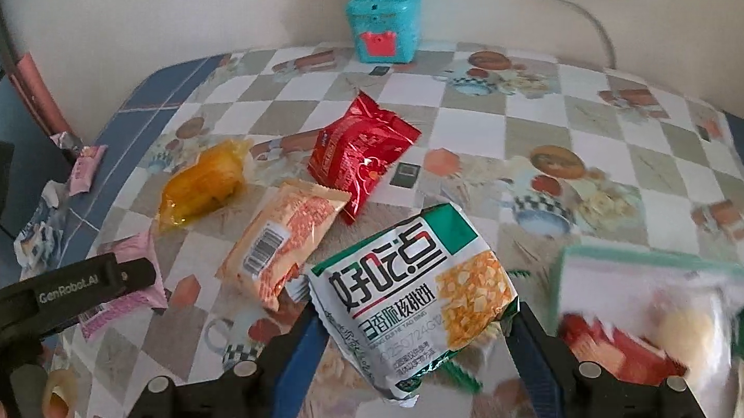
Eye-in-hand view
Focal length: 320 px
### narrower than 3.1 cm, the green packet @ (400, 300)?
Nope

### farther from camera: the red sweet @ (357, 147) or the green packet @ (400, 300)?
red sweet

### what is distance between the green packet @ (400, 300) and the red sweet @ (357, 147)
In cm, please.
15.0

